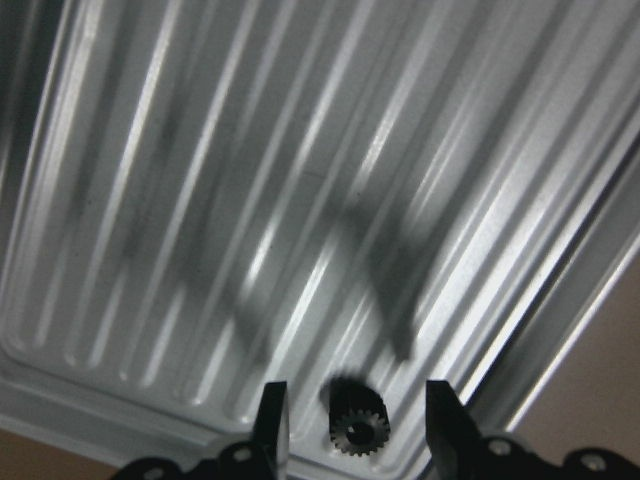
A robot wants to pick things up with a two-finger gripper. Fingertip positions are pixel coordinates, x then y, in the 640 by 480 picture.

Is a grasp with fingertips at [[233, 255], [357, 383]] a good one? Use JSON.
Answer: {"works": false, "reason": "finger_hits_object"}

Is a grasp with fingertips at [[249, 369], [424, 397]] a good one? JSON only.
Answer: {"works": false, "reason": "slips"}

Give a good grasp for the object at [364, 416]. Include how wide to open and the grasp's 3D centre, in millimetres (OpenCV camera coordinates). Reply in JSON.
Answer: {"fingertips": [[300, 418], [418, 407]], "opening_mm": 44, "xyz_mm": [14, 64, 172]}

